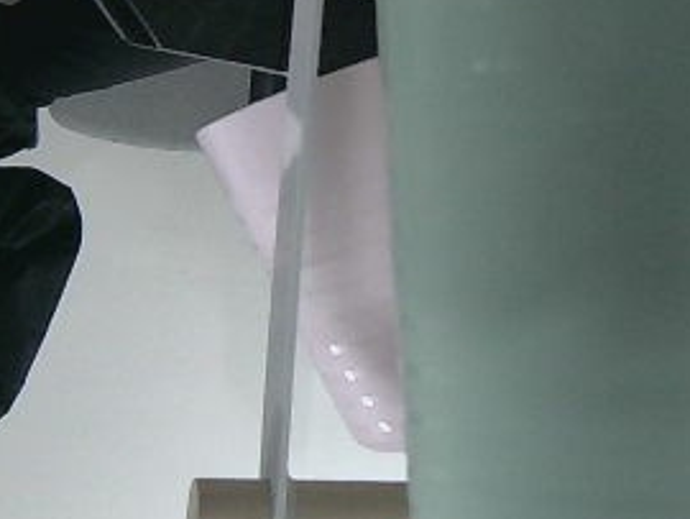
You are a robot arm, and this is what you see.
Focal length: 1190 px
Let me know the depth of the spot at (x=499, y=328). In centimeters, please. about 15.0 cm
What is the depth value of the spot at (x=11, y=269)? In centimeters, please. about 154.5 cm
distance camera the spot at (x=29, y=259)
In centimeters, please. about 155.7 cm
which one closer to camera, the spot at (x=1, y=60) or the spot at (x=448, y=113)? the spot at (x=448, y=113)
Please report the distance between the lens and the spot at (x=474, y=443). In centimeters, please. about 15.3 cm
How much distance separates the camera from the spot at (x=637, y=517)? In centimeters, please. about 14.3 cm
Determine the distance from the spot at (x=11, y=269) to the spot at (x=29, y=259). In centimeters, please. about 2.6 cm
